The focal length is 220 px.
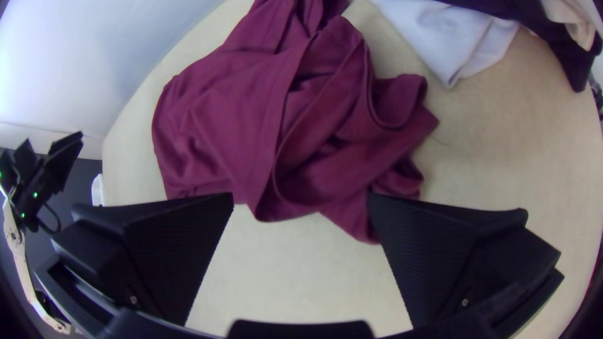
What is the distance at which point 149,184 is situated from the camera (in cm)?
32.4

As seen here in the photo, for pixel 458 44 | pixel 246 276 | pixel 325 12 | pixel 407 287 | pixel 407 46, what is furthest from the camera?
pixel 246 276

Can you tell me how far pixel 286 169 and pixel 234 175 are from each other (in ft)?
0.167

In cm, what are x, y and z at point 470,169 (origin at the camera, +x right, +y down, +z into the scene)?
(12.6, 2.0, 12.5)

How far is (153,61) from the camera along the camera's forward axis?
0.485 m

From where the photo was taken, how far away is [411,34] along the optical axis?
5.37 inches

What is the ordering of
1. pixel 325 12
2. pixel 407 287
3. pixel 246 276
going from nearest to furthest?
1. pixel 407 287
2. pixel 325 12
3. pixel 246 276

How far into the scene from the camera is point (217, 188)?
0.209m

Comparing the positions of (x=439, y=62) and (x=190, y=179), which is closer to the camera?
(x=439, y=62)

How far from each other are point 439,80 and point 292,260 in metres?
0.204

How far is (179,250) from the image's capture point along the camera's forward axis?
0.058m

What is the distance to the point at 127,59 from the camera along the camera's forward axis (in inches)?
16.84

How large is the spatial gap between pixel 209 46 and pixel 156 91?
167mm

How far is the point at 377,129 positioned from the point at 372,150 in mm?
15

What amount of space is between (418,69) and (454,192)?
10.0cm

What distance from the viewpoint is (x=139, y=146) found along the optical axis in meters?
0.358

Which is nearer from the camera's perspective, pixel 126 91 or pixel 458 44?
pixel 458 44

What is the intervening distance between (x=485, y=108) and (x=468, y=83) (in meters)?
0.025

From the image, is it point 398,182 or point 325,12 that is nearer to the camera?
point 398,182

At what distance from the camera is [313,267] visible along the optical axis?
17.3 cm

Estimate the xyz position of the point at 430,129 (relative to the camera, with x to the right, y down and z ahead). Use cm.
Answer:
(9.2, -1.1, 13.5)

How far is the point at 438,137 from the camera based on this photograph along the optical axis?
0.455ft

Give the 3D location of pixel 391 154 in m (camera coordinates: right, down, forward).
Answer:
(0.059, 0.007, 0.135)
